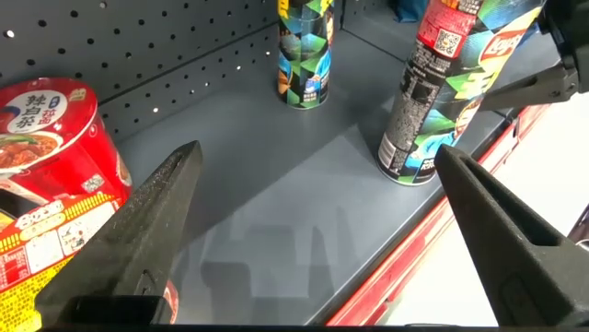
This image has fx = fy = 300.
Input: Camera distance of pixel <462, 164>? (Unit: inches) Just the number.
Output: 4.4
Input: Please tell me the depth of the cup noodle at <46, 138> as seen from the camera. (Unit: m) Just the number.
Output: 0.215
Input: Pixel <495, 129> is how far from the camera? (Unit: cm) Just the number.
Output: 38.1
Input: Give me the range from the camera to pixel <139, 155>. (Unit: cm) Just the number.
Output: 33.9
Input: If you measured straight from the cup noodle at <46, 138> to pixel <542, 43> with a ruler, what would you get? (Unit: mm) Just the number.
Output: 686
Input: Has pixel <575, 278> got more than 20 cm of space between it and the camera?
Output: No
